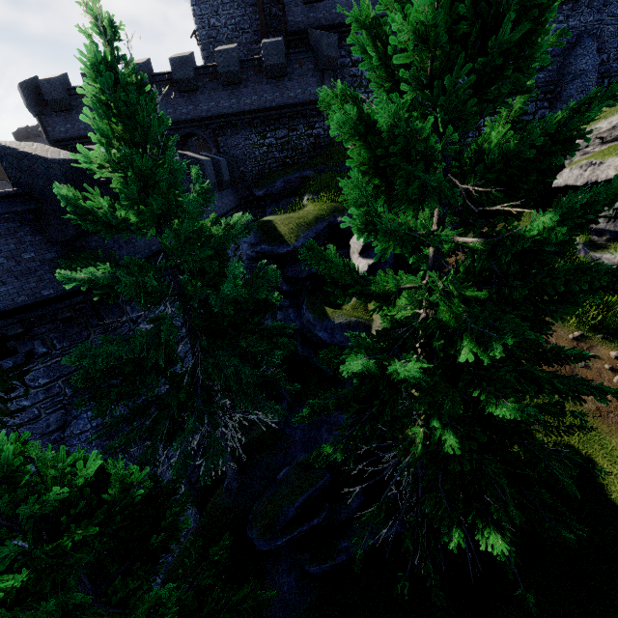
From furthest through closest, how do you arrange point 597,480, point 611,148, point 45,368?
point 611,148
point 45,368
point 597,480

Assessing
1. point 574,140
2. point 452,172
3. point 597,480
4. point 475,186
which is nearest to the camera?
point 574,140

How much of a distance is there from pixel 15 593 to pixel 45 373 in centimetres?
662

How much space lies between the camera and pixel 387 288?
5.12 metres

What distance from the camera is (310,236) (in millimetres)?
14945

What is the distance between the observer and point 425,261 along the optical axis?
5688mm

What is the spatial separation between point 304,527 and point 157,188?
9288 millimetres

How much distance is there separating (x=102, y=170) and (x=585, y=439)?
41.3ft

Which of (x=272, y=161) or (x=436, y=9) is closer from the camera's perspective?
(x=436, y=9)

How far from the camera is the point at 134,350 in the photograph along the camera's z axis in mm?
6617

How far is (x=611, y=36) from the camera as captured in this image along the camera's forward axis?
2147cm

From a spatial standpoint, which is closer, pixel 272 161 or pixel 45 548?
pixel 45 548

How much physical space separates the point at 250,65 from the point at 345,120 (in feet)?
73.3

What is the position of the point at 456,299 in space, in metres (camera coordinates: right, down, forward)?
(2.00, -0.12, 4.20)

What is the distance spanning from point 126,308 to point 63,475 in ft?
25.0

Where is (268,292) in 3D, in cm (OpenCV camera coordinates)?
(-106, -45, 816)

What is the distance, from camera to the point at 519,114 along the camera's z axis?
14.4 ft

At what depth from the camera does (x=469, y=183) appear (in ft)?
13.7

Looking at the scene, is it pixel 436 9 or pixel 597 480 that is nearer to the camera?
pixel 436 9

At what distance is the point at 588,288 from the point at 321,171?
18708mm

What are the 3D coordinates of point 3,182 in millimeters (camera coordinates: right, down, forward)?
(-48959, -20187, 49500)

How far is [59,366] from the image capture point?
29.2 ft

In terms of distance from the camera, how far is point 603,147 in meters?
11.1
